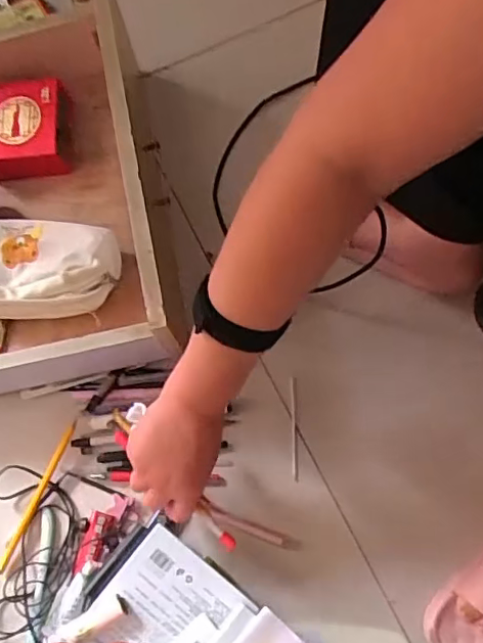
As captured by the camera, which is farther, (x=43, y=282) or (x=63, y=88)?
(x=63, y=88)

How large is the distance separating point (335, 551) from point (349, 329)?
0.242 m

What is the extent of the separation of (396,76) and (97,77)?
1.659 feet

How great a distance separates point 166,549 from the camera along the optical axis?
0.521 meters

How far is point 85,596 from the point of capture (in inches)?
20.18

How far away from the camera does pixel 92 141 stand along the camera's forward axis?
680 mm

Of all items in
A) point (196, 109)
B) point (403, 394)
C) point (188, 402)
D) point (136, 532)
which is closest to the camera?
point (188, 402)

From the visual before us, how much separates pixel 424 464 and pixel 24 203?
0.536 meters

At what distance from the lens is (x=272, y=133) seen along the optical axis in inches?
27.73

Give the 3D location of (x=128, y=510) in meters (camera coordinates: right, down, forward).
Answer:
(-0.117, 0.198, 0.570)

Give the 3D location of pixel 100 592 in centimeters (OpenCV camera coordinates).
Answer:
(-13.2, 25.5, 50.3)

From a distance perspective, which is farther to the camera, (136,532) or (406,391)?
(406,391)

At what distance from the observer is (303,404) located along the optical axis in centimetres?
62.7

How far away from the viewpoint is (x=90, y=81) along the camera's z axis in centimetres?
68.6

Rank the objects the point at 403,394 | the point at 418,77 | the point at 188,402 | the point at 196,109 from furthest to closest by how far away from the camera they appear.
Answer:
the point at 196,109 → the point at 403,394 → the point at 188,402 → the point at 418,77

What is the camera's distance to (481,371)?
2.075ft

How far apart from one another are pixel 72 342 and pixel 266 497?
0.254 metres

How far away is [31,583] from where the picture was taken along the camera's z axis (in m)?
0.535

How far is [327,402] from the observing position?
0.630 meters

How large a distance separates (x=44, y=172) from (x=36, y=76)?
0.113 meters

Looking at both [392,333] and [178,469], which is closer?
[178,469]

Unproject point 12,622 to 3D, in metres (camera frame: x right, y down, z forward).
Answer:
(-0.223, 0.295, 0.516)

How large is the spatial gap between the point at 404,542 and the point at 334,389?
6.93 inches
